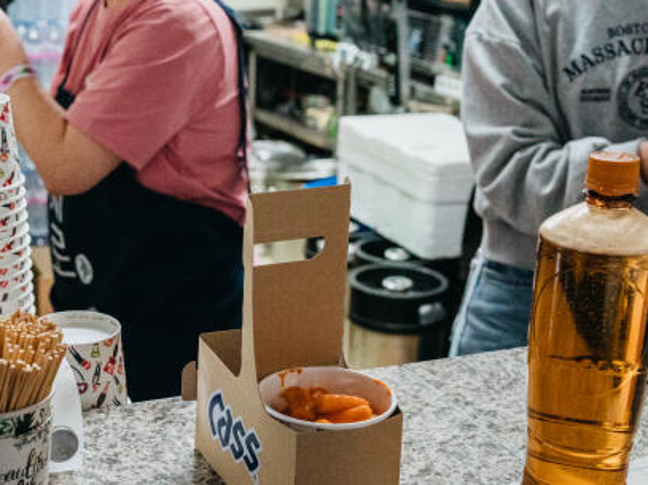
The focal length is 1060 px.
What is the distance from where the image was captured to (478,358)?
143 cm

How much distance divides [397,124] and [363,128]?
119 mm

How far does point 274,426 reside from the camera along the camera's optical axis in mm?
927

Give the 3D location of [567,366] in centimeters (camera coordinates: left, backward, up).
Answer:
(-21, -95, -11)

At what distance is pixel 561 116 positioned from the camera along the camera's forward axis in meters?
1.77

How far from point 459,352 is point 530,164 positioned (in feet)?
1.45

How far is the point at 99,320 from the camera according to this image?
4.09 feet

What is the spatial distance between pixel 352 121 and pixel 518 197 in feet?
7.05

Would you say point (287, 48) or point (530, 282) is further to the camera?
point (287, 48)

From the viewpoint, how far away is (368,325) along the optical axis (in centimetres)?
339

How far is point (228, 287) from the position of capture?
1.98m

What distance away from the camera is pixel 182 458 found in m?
1.12

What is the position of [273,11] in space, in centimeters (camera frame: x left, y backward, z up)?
(30, -614, 133)

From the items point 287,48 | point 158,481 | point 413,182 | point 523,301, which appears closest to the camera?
point 158,481

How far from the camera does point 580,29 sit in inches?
67.6

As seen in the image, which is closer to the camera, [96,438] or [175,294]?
[96,438]

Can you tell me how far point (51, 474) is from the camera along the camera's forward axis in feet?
3.50

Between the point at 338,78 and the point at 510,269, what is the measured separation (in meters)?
3.01

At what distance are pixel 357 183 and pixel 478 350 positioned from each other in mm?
1947

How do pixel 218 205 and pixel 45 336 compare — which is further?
pixel 218 205

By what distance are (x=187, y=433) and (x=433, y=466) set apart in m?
0.27

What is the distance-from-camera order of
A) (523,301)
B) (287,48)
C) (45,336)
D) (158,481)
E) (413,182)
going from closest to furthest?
(45,336)
(158,481)
(523,301)
(413,182)
(287,48)

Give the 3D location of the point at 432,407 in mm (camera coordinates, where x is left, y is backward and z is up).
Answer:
(-129, -1269, -198)
